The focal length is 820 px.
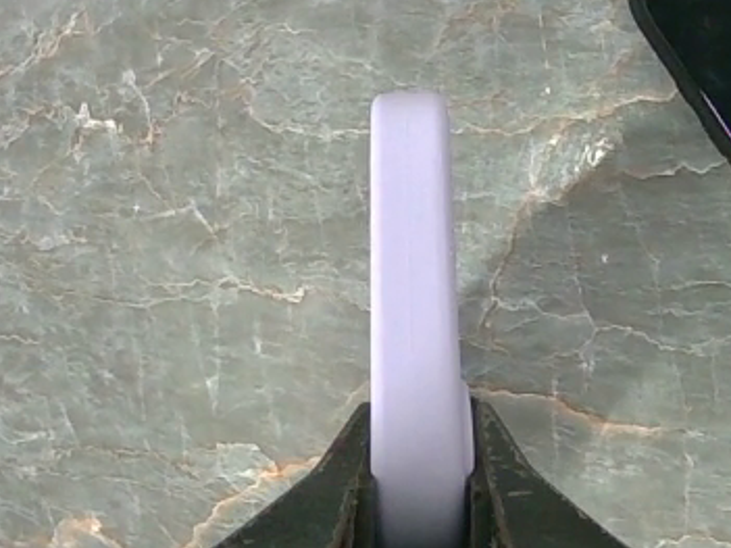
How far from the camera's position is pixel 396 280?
4.67 inches

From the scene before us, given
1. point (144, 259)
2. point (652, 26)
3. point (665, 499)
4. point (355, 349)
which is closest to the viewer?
point (652, 26)

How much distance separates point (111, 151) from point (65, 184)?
0.088 ft

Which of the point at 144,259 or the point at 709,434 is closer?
the point at 709,434

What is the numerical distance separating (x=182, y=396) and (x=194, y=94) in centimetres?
11.0

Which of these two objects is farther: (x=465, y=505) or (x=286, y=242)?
(x=286, y=242)

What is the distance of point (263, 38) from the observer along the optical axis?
275 mm

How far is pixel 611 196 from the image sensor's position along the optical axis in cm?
22.8

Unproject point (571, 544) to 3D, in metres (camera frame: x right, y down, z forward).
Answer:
(0.021, 0.028, 0.080)

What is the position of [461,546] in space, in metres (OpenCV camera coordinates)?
(0.013, 0.038, 0.109)

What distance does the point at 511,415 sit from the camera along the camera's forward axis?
250 millimetres

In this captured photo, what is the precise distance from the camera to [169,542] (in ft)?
1.06

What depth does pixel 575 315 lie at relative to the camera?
23.7 centimetres

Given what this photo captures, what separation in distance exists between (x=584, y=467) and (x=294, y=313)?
0.358 ft

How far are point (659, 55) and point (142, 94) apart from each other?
17.9 centimetres

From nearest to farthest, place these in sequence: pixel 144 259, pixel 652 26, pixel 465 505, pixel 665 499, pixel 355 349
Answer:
pixel 465 505 → pixel 652 26 → pixel 665 499 → pixel 355 349 → pixel 144 259

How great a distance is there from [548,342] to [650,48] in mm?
88

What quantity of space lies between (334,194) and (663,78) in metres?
0.11

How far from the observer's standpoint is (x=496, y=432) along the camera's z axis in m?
0.12

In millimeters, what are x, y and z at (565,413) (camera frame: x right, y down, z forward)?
(61, 42, 242)

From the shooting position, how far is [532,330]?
24.4 centimetres

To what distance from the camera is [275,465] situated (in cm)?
29.4

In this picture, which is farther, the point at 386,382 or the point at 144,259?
the point at 144,259
